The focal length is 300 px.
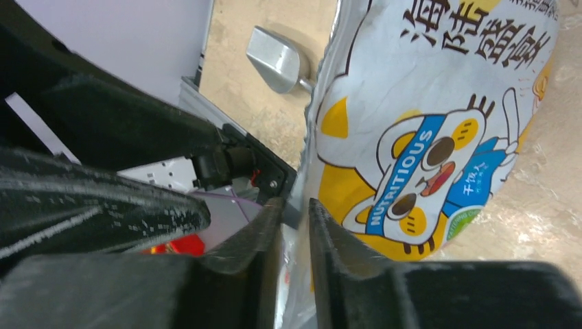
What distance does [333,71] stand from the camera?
0.424ft

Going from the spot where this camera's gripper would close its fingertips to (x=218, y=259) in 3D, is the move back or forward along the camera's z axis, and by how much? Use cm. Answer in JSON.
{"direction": "back", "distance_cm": 7.4}

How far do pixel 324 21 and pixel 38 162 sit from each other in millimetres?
441

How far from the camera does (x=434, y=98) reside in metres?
0.162

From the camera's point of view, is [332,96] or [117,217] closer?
[117,217]

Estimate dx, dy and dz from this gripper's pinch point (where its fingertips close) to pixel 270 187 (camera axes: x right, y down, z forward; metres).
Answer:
(-0.050, 0.011, 0.438)

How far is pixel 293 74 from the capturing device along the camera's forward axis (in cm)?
47.1

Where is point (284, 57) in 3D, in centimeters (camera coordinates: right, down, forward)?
(-2.0, -17.9, 47.9)

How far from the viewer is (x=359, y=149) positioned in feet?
0.530

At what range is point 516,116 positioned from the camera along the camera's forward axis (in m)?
0.198

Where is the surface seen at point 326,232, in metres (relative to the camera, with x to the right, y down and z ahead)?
(0.010, 0.021, 0.098)

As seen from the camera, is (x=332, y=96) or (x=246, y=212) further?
(x=246, y=212)

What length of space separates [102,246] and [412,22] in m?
0.161

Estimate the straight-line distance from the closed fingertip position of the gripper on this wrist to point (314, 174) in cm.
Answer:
2.6

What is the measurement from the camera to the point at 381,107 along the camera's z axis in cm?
15.1

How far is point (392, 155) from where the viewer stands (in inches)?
6.80

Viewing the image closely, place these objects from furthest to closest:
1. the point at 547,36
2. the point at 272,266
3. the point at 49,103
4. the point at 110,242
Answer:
the point at 547,36 → the point at 49,103 → the point at 110,242 → the point at 272,266

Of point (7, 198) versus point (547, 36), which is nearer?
point (7, 198)

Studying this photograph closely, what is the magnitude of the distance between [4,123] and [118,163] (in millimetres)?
51

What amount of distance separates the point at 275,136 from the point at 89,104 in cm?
43.4

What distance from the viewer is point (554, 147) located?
0.985ft

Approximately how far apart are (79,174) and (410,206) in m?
0.196

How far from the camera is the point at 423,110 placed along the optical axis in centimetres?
16.3

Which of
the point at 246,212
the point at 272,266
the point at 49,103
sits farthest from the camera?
the point at 246,212

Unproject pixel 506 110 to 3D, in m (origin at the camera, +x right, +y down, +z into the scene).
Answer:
(0.136, -0.038, 0.191)

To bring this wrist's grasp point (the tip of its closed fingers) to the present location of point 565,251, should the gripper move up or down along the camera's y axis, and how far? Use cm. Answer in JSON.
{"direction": "down", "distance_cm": 6.1}

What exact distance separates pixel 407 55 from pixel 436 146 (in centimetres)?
6.6
